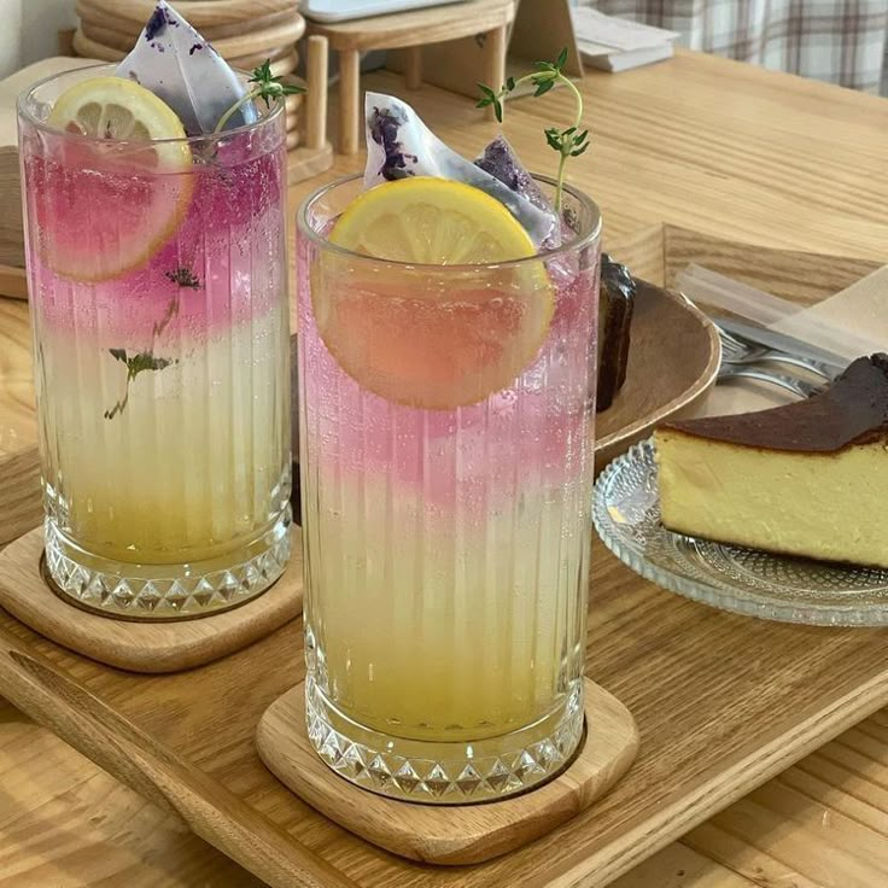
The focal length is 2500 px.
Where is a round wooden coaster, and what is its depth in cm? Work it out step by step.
Location: (451, 821)
Edge pixels: (288, 788), (625, 770)
Span in the image = √((625 − 288)² + (788 − 770)²) = 337 px
Physical span ≈ 8.4 cm
Distance from the camera = focal length × physical span / span in the image = 2500 × 8.4 / 337 = 62.3 cm
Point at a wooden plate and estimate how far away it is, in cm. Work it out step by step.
Location: (660, 372)
Edge pixels: (597, 471), (689, 304)
Span in the image = √((689 − 597)² + (471 − 304)²) = 191 px
Physical span ≈ 6.7 cm
Distance from the camera = focal length × physical span / span in the image = 2500 × 6.7 / 191 = 87.7 cm
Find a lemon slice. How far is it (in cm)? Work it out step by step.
Location: (432, 302)
Edge pixels: (338, 220), (524, 367)
Span in the image = √((524 − 338)² + (367 − 220)²) = 237 px
Physical span ≈ 5.5 cm
Distance from the camera = focal length × physical span / span in the image = 2500 × 5.5 / 237 = 58.0 cm
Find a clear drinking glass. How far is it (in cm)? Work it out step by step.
Location: (448, 512)
Edge pixels: (356, 179), (448, 801)
Span in the image = √((448 − 356)² + (801 − 179)²) = 629 px
Physical span ≈ 15.3 cm
Distance from the camera = focal length × physical span / span in the image = 2500 × 15.3 / 629 = 60.8 cm
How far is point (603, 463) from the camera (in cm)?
81.2
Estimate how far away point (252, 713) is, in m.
0.67
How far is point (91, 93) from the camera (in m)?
0.65
